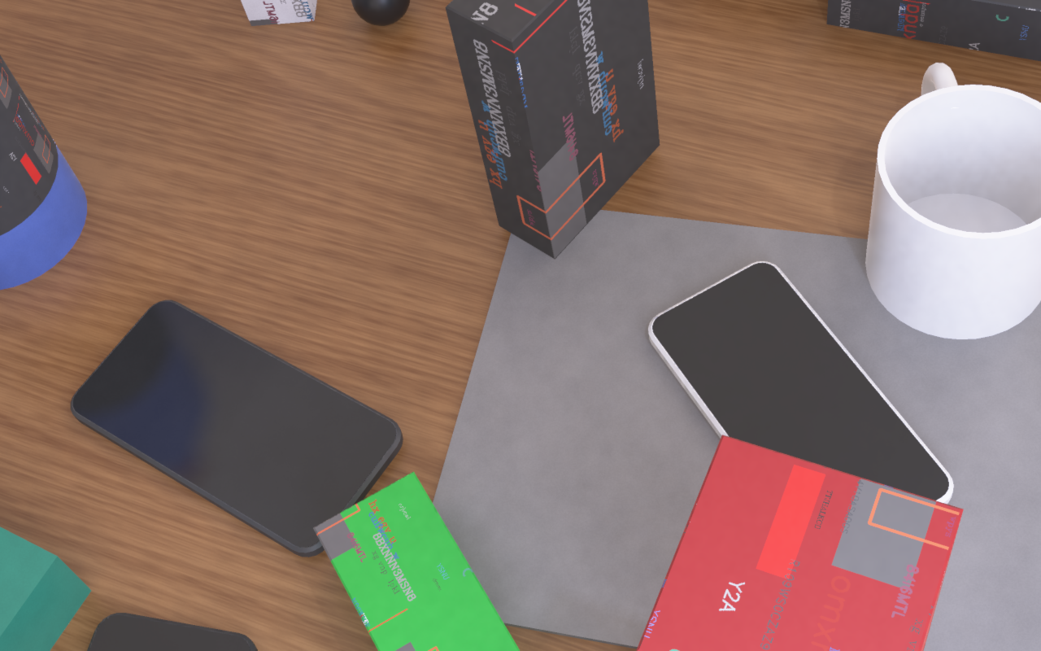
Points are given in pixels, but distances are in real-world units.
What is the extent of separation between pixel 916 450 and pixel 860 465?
0.03 m

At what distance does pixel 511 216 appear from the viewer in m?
0.73

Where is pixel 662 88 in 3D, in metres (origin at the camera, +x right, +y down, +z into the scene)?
(0.077, -0.128, 0.790)

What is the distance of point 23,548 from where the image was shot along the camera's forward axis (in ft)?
2.12

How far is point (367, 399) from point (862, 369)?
0.773ft

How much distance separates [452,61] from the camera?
0.82 metres

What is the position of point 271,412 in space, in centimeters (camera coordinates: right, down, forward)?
(-12.0, 4.2, 70.3)

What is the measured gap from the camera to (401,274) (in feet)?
2.45

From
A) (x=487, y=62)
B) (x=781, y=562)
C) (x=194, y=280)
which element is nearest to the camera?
(x=781, y=562)

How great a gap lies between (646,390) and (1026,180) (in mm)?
204

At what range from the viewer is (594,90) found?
26.76 inches

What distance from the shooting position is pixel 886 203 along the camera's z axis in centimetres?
63.9

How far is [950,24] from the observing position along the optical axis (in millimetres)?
765

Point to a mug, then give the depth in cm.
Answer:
[965,187], 71.5 cm

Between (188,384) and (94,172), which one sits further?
(94,172)

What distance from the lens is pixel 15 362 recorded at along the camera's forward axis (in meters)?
0.75

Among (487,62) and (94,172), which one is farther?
(94,172)

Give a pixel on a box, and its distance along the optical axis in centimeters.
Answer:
(556,107), 66.0 centimeters

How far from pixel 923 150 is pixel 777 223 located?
0.268ft
